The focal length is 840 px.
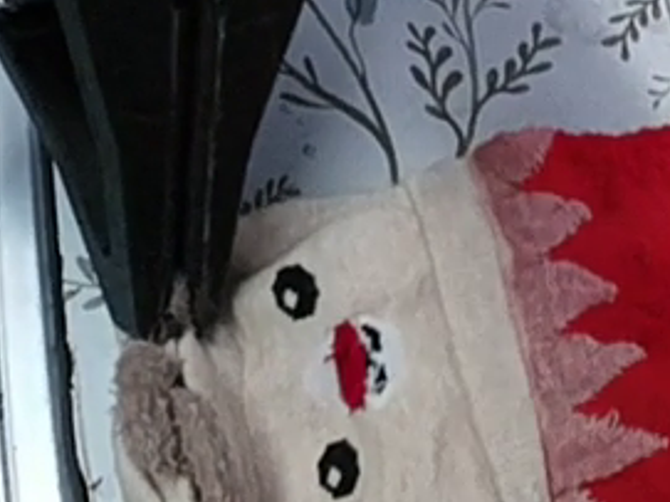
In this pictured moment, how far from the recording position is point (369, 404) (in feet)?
0.445

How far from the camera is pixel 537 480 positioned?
4.99 inches

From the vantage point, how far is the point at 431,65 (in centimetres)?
18.9

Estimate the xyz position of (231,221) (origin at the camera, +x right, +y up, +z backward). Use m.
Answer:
(-0.017, 0.005, -0.135)

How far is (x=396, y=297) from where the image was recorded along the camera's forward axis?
0.464ft

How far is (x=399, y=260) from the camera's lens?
0.471ft

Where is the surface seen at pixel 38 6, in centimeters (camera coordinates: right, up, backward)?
(-5.4, 4.4, -14.3)

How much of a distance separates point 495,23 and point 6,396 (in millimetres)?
138

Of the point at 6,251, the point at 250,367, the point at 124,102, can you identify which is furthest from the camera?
the point at 6,251

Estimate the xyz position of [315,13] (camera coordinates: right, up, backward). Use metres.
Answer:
(-0.004, 0.057, -0.196)

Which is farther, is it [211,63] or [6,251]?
[6,251]

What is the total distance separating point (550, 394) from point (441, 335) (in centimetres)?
2.0

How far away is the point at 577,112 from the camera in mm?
183

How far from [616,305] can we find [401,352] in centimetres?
3.9

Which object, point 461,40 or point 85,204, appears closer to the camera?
point 85,204

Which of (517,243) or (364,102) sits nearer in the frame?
(517,243)

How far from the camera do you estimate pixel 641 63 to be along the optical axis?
0.625ft

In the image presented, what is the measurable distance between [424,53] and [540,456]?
10.0 centimetres

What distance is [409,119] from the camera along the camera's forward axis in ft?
0.593

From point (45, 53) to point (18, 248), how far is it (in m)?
0.042

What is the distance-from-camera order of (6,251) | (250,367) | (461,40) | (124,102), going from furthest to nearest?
1. (461,40)
2. (6,251)
3. (250,367)
4. (124,102)

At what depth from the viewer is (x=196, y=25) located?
0.123m

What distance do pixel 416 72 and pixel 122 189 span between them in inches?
3.44
